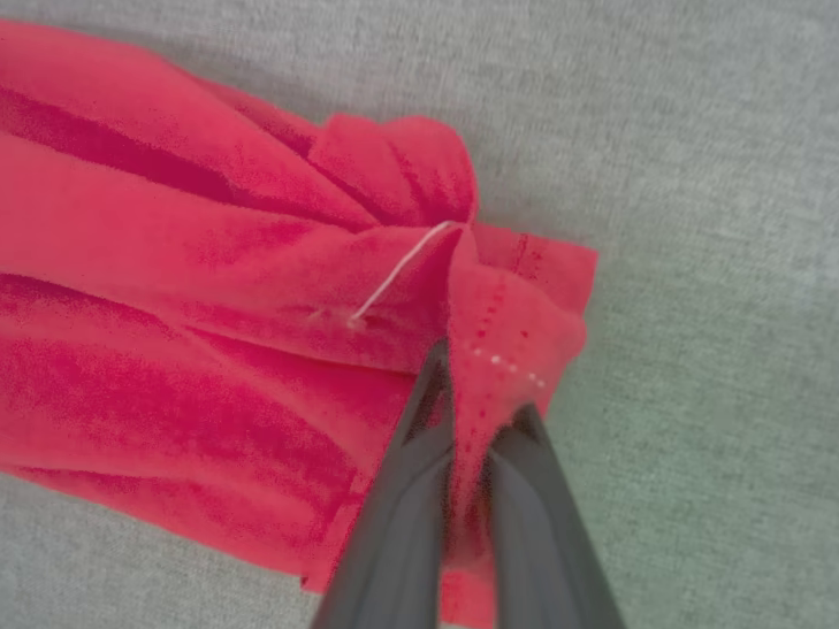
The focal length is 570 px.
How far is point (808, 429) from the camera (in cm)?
12.6
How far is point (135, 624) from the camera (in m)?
0.155
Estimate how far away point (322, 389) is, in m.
0.131
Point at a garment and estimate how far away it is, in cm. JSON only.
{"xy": [63, 303], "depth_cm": 14.2}
